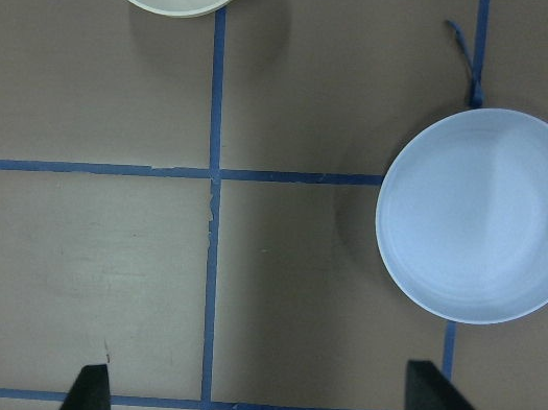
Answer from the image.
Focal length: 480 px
the plate at (470, 218) less than 21 centimetres from the end effector fingertips
(yes/no)
=> no
